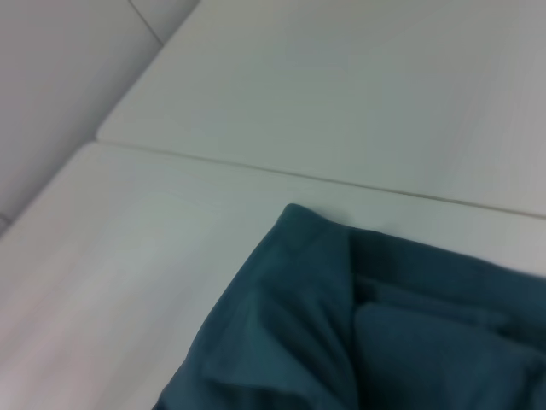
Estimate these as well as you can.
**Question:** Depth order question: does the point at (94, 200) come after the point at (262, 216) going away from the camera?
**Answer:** Yes.

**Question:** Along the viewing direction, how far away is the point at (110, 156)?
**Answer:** Roughly 735 mm.

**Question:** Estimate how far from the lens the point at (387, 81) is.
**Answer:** Roughly 553 mm.

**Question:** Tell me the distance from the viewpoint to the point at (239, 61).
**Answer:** Roughly 731 mm.

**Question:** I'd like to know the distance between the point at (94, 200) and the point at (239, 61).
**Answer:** Roughly 275 mm.

